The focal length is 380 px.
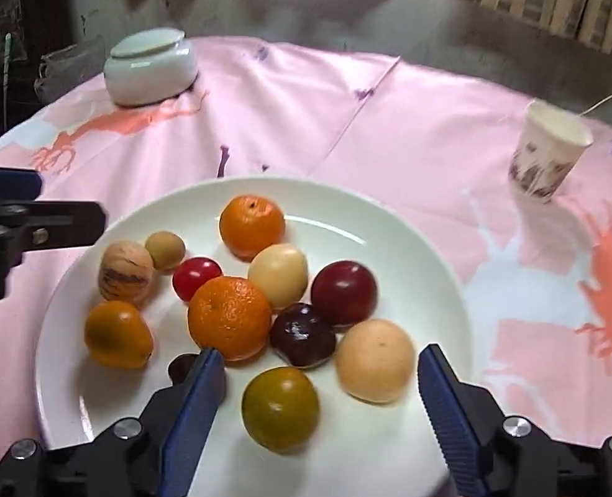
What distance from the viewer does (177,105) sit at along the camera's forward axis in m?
0.453

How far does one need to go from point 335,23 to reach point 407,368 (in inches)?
41.18

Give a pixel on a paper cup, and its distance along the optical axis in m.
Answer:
(549, 161), 0.288 m

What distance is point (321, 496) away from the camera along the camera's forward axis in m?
0.157

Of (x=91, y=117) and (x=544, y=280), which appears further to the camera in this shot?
(x=91, y=117)

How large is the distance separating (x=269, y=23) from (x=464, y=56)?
581mm

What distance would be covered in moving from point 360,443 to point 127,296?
15.6cm

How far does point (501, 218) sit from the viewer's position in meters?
0.306

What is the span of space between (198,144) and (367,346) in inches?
11.44

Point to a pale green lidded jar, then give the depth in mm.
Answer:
[151, 68], 428 mm

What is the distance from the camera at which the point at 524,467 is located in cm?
5.7

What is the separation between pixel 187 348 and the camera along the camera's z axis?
0.216 m

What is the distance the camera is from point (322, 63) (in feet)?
1.745

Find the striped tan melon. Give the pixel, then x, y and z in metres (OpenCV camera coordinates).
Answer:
[125,273], at (-0.107, 0.014, 0.209)

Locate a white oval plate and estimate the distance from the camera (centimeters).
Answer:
(378, 490), 15.2 centimeters

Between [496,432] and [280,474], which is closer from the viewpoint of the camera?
[496,432]

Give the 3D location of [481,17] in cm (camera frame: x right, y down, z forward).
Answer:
(44.8, -60.7, 78.8)

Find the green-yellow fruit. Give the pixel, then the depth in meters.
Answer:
(280, 410), 0.158 meters

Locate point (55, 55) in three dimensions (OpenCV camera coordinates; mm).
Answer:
(-710, -543, 804)

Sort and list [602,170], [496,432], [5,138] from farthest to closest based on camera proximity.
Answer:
1. [5,138]
2. [602,170]
3. [496,432]

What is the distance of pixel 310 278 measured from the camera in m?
0.252

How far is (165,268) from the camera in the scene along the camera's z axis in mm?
244
